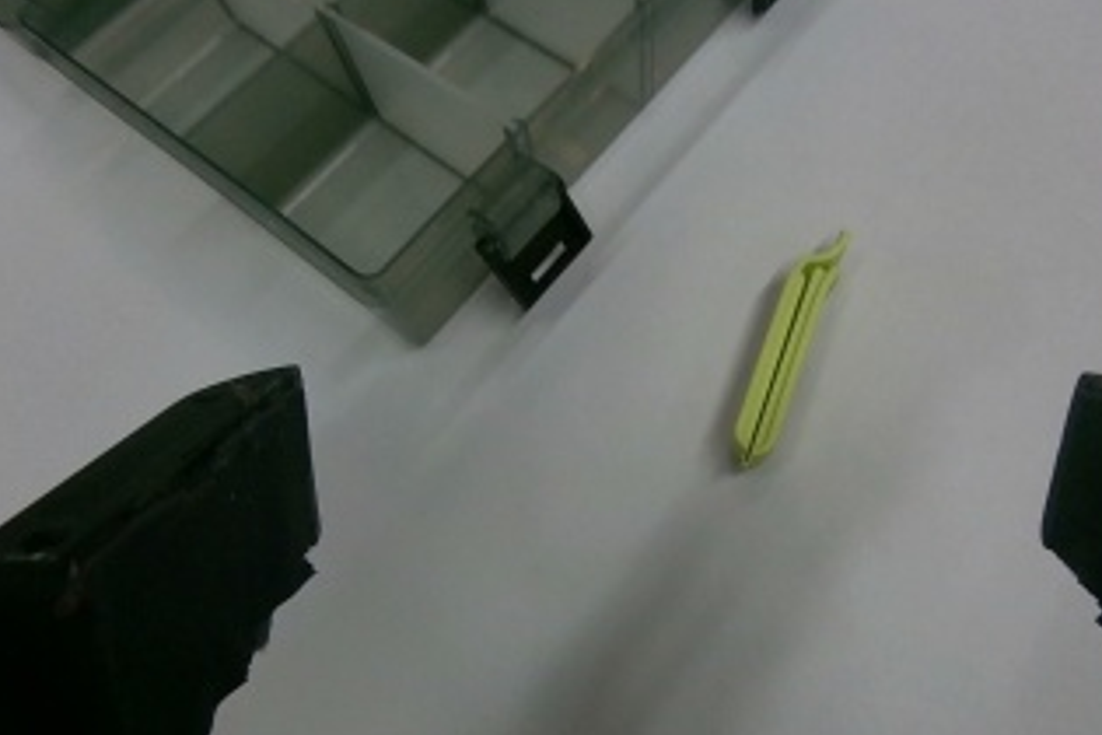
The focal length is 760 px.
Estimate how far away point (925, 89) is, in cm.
22.0
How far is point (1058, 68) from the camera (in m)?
0.221
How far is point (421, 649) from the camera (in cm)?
17.5
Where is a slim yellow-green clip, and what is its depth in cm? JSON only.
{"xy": [816, 271], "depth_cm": 18.9}
